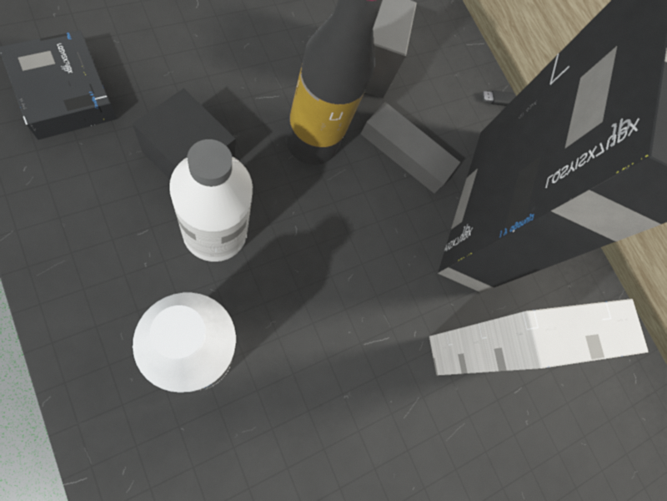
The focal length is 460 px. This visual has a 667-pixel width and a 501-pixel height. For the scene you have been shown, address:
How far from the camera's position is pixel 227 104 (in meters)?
0.506

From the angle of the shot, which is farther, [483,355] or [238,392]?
[238,392]

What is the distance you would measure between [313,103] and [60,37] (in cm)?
26.5

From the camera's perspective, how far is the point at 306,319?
45.9 centimetres

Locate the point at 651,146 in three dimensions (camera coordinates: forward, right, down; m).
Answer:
(0.254, 0.174, -0.057)

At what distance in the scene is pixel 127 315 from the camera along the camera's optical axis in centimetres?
42.5

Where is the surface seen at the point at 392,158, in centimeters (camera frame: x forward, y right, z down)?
(53.0, 6.7, -10.5)

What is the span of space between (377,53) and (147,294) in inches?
13.15

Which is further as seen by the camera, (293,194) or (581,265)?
(581,265)

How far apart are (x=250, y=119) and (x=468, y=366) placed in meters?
0.336

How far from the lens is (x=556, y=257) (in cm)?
38.3

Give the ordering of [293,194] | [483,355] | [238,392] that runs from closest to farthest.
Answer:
[483,355]
[238,392]
[293,194]

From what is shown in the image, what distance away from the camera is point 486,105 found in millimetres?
584

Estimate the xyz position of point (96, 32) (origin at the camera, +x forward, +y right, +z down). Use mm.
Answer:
(497, -254, -233)

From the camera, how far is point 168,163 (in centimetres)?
42.8

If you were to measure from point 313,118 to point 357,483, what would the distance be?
337 millimetres

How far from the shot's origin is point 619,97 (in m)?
0.305

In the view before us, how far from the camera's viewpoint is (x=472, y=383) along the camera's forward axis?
0.478 meters

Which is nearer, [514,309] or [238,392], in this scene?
[238,392]

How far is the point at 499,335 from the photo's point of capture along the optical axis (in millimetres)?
359

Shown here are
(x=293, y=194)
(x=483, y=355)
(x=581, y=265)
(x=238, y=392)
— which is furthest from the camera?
(x=581, y=265)

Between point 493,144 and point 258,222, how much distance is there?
268mm

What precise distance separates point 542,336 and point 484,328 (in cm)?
6.1
